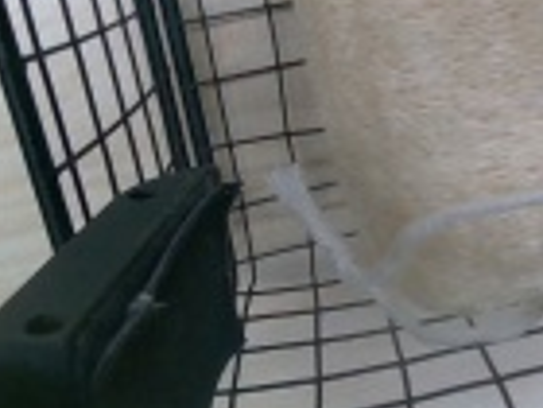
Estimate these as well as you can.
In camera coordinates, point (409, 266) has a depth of 12.9 cm.
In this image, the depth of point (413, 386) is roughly 19.6 cm.
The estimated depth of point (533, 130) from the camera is 11.5 cm.
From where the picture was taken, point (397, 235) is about 12.8 cm away.
